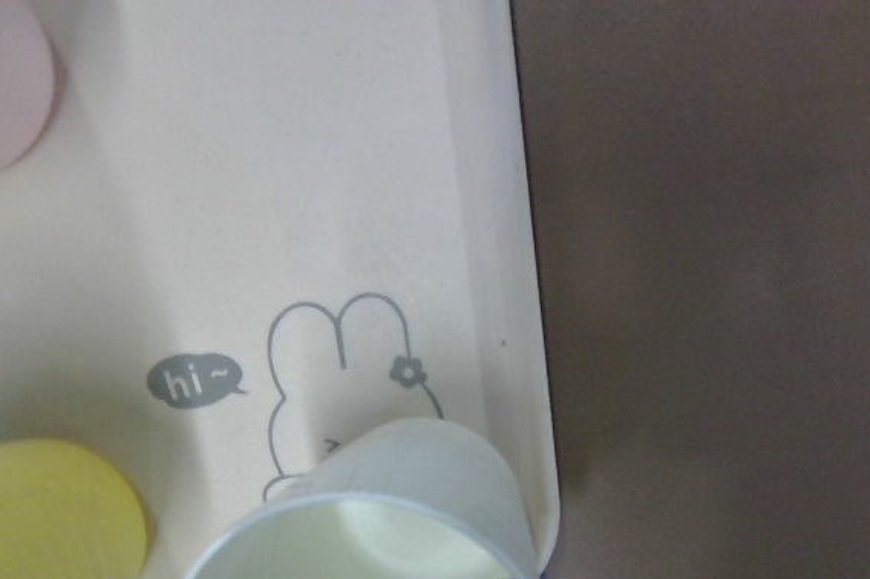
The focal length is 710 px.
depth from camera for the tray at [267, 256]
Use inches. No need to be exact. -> 8 in
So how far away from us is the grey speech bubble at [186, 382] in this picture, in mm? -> 211 mm
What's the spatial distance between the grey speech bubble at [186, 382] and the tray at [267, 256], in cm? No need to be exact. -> 5 cm
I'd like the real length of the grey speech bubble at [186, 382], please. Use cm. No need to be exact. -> 3 cm
